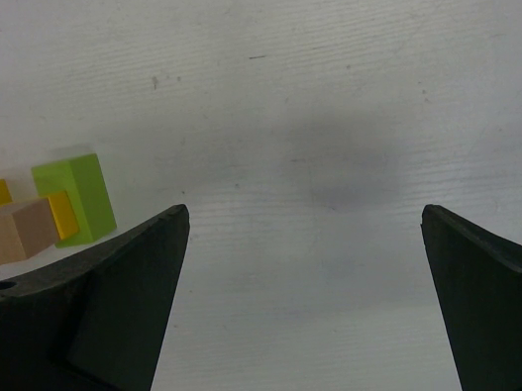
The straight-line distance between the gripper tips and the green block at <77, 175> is 147 mm.
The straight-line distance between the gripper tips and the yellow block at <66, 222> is 146 mm.
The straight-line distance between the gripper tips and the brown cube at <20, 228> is 144 mm.
